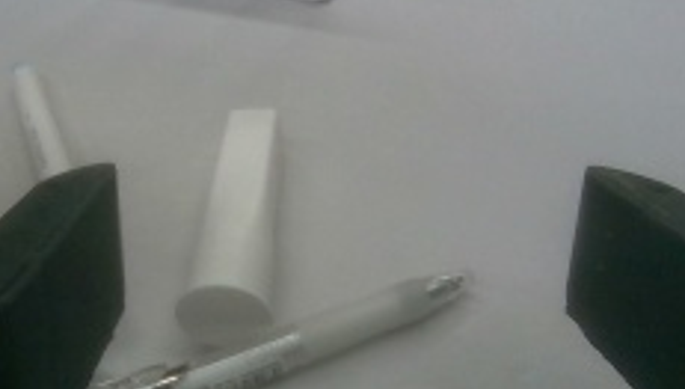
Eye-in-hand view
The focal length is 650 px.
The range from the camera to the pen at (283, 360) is 17.6 cm.
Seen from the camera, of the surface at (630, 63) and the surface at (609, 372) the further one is the surface at (630, 63).
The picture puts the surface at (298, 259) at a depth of 20.9 cm.
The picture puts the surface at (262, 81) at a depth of 28.5 cm.
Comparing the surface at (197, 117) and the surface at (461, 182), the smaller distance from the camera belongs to the surface at (461, 182).
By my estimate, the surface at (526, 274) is 20.2 cm from the camera.
